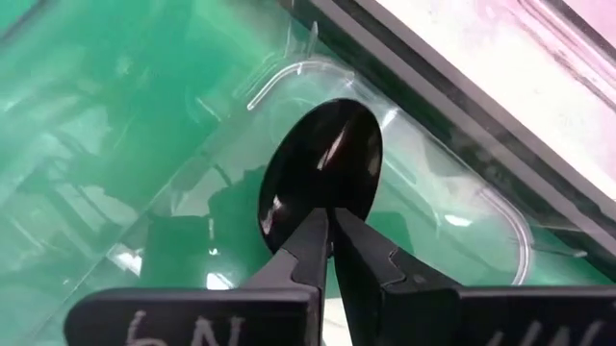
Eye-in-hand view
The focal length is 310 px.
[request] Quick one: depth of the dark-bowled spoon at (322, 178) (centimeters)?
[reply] 10.8cm
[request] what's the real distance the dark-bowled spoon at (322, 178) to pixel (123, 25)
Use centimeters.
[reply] 10.5cm
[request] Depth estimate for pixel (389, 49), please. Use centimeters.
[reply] 12.7cm
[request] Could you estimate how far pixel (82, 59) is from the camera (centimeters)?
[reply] 12.6cm
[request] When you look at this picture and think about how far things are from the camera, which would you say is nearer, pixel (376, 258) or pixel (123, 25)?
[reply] Pixel (376, 258)
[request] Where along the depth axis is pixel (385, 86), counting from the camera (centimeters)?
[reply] 13.4cm
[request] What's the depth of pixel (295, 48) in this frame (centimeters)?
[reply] 13.6cm
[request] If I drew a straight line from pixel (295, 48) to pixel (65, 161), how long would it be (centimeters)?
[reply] 10.4cm
